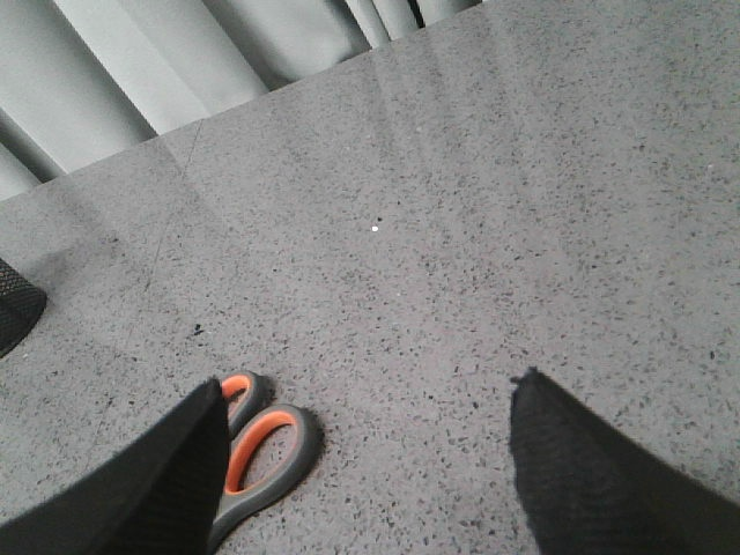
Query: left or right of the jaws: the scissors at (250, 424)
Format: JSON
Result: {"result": "left"}
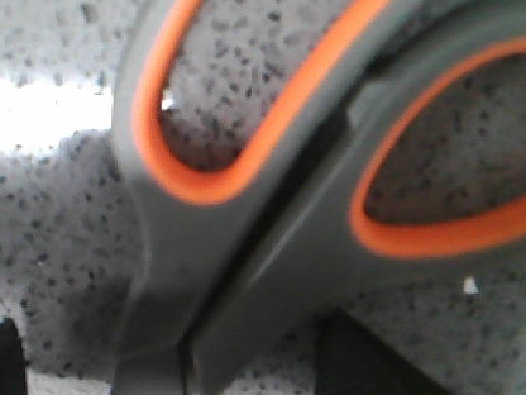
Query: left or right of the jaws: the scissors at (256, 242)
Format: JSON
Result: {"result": "right"}
